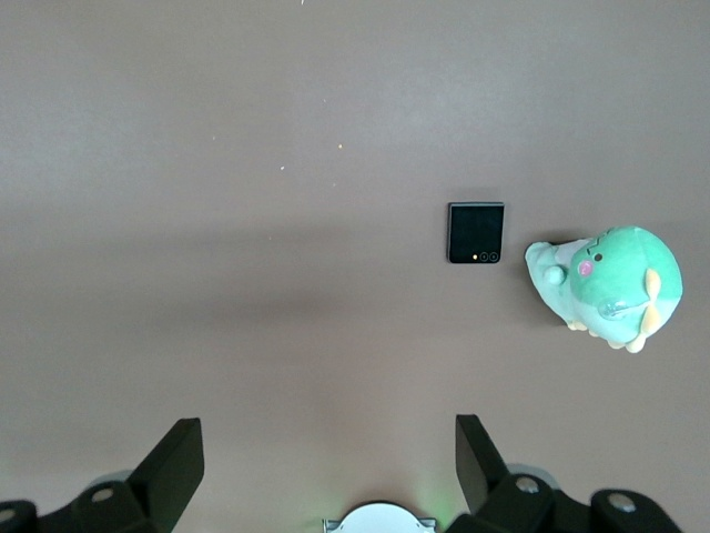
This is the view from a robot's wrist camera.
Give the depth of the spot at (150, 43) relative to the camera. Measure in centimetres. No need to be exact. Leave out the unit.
54
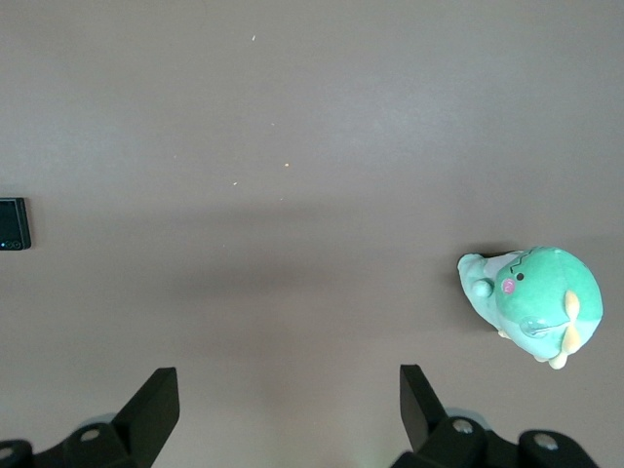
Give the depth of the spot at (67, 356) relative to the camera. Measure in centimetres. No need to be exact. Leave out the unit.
65
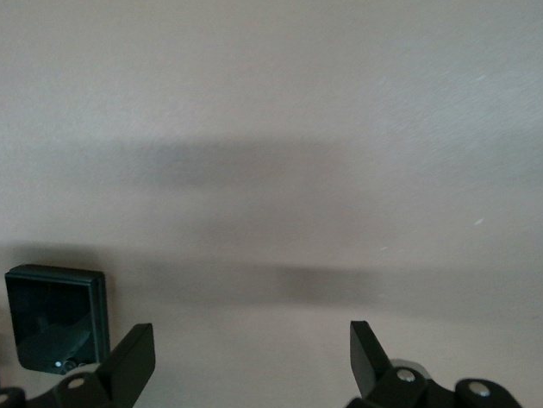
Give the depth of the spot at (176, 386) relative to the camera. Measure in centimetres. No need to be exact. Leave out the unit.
26
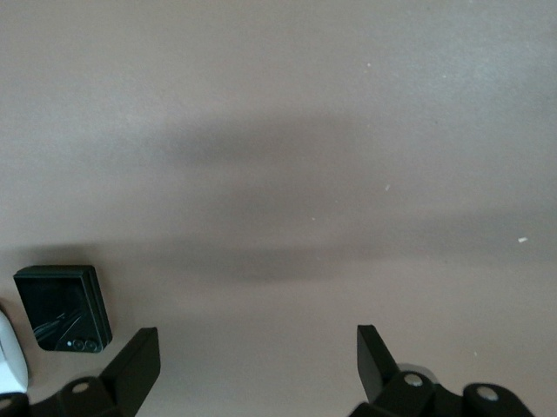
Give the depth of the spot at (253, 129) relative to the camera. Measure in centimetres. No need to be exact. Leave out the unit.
24
